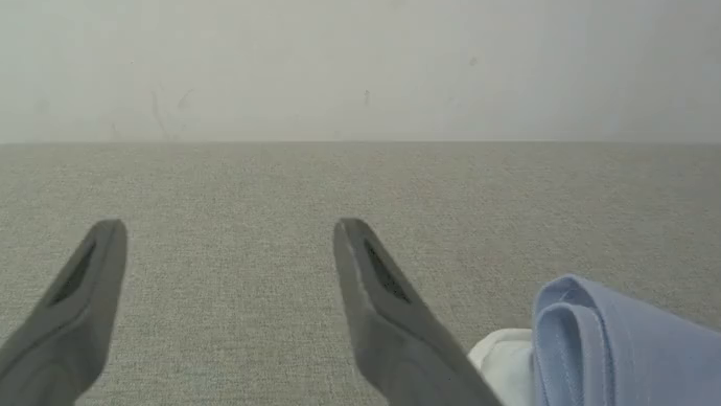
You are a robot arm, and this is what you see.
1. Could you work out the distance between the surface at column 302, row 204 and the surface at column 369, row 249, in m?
Just about 0.286 metres.
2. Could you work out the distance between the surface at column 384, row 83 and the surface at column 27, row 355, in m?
Just about 0.612 metres.
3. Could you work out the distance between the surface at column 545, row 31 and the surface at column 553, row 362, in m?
Just about 0.519 metres.
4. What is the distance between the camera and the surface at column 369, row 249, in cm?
About 9.5 centimetres.
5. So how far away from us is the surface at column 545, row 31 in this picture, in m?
Approximately 0.650 metres.
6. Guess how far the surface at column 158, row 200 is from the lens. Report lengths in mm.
About 366 millimetres.
